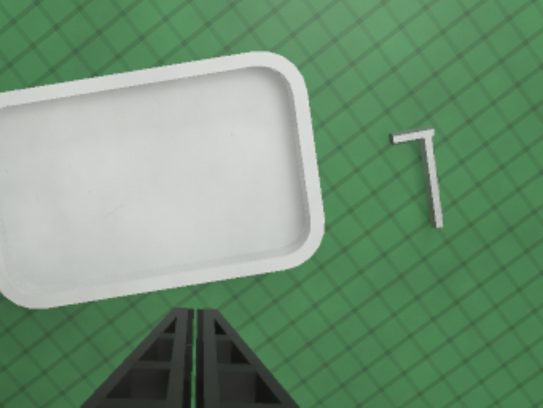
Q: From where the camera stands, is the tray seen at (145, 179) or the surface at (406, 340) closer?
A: The tray seen at (145, 179) is closer.
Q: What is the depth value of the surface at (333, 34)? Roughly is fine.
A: 31 cm or so.
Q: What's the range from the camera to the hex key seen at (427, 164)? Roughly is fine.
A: The hex key seen at (427, 164) sits about 33 cm away.
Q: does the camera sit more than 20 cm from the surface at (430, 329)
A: yes
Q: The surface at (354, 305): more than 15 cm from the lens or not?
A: yes
